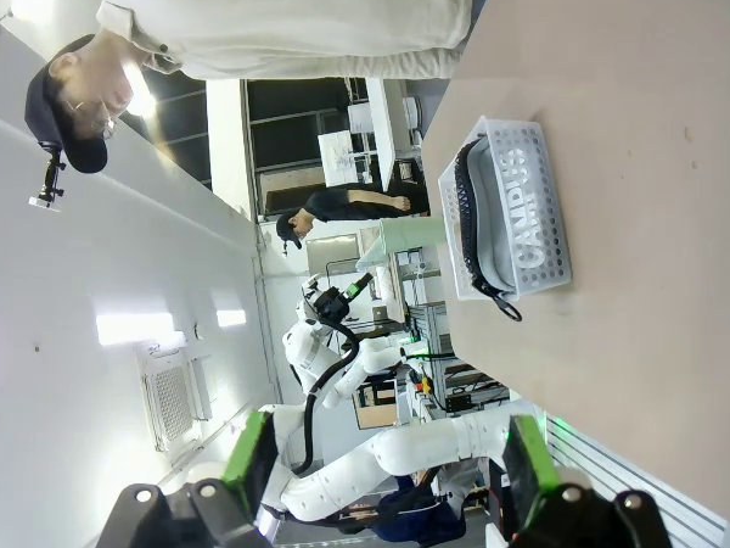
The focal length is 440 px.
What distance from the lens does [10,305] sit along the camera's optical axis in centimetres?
196.8

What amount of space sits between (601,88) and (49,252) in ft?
10.02

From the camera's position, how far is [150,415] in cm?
318.9

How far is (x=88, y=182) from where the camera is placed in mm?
2883

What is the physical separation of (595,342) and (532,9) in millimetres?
412

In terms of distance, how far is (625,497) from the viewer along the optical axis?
8.4cm

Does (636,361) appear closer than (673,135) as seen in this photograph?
No

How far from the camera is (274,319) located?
606.6 centimetres

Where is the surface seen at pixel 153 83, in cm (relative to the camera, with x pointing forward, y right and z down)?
(505.2, -277.0, -254.4)

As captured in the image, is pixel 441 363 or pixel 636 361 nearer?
pixel 636 361

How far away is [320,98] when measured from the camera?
5547mm

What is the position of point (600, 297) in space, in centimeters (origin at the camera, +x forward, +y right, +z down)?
(45.7, 26.8, 2.5)

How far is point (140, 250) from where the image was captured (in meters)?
3.52

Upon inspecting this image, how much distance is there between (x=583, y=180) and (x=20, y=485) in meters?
2.75

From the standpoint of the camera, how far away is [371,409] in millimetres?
4104

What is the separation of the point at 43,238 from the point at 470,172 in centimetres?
286.0

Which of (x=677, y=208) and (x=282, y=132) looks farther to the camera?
(x=282, y=132)
